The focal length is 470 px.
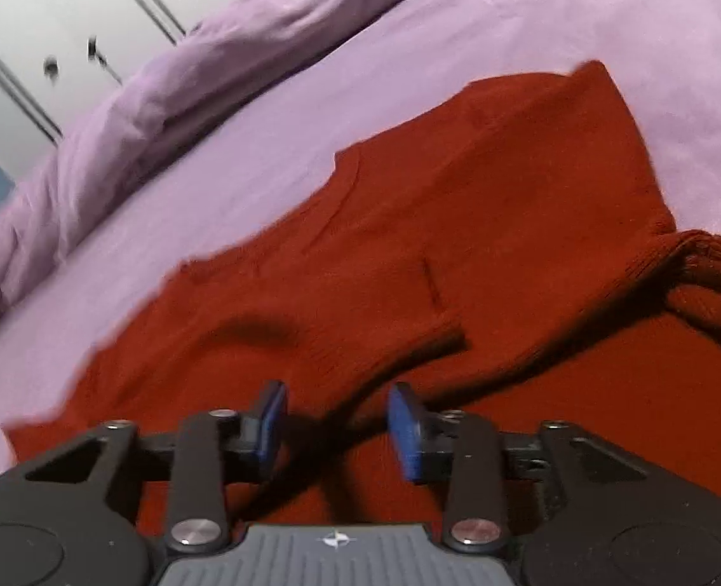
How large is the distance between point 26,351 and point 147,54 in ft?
5.641

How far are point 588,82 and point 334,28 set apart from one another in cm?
54.4

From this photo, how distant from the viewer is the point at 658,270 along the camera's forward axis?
13.4 centimetres

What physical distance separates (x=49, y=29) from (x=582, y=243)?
2371 millimetres

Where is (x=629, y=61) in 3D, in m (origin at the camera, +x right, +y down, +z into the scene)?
(0.171, -0.142, 0.235)

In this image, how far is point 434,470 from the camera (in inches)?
3.59

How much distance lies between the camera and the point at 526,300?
169mm

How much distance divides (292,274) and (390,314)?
0.330 ft

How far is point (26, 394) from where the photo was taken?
464 mm

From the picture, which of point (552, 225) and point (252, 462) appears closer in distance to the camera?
point (252, 462)

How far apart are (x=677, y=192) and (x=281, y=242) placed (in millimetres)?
239

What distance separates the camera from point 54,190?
76.3cm

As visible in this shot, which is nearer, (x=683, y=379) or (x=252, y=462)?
(x=252, y=462)

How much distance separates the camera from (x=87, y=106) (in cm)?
185.1

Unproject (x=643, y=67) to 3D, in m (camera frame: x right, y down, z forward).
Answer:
(0.173, -0.133, 0.224)

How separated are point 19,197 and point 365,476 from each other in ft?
3.391

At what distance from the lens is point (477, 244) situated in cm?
20.4

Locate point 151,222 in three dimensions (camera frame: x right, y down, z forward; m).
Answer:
(-0.271, -0.091, 0.569)

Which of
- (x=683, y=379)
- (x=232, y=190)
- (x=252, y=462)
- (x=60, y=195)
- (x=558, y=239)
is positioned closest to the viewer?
(x=252, y=462)

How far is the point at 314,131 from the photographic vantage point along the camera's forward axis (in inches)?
17.07

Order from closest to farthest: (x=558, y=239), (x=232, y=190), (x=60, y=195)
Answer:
(x=558, y=239)
(x=232, y=190)
(x=60, y=195)

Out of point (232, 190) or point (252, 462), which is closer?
point (252, 462)

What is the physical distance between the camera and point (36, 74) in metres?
1.682
